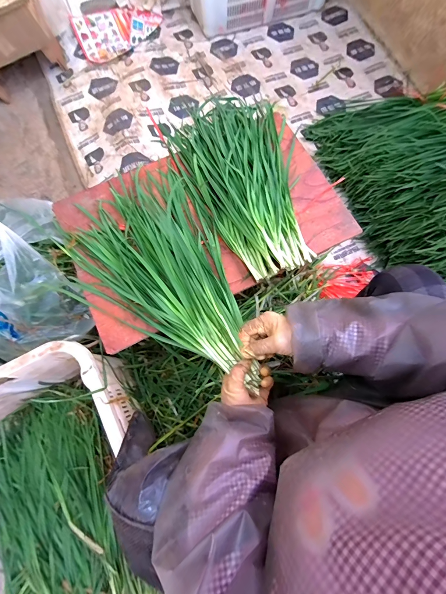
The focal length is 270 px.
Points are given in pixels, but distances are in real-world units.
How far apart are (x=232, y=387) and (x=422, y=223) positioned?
0.733m

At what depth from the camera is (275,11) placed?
1.086m

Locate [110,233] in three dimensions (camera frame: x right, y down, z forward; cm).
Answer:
(-23.9, -13.4, 57.6)

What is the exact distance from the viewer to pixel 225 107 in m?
0.648

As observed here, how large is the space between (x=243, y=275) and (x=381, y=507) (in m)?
0.418

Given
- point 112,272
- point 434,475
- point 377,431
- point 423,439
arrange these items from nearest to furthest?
1. point 434,475
2. point 423,439
3. point 377,431
4. point 112,272

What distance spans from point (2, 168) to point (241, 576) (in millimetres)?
1395

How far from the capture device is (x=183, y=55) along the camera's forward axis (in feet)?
3.605

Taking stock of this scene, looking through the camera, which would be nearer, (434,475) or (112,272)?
(434,475)

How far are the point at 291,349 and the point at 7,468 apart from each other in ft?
2.554

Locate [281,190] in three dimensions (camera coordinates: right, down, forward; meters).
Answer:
(0.127, -0.230, 0.586)

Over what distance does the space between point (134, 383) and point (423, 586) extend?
2.201 feet

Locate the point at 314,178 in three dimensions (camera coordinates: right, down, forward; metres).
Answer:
(0.209, -0.273, 0.622)

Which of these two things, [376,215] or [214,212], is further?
[376,215]

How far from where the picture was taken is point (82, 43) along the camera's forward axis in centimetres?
109.6

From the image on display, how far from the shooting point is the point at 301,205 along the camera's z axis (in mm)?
604

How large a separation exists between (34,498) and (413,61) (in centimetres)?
186.7

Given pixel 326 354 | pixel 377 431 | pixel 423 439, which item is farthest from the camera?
pixel 326 354

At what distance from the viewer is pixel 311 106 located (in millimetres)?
1057

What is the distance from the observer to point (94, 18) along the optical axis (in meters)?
1.110

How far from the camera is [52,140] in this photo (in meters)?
1.065

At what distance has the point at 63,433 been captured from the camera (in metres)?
0.688
